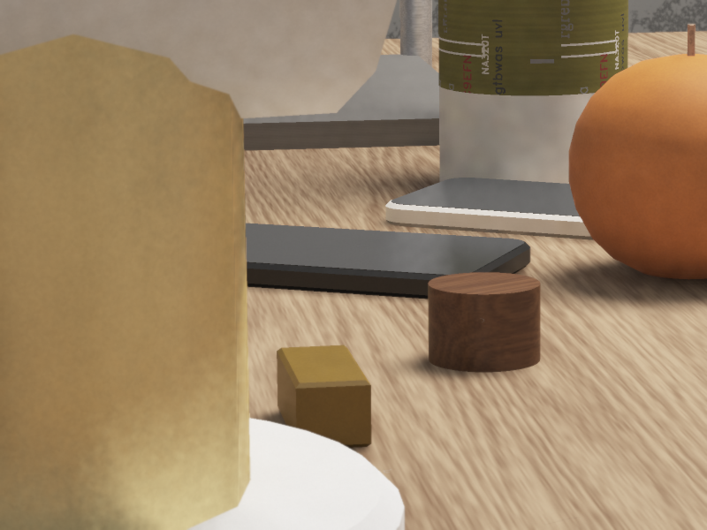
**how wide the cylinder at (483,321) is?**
3.1 cm

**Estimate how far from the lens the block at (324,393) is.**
65.3 cm

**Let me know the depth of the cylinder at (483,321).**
73.4 cm

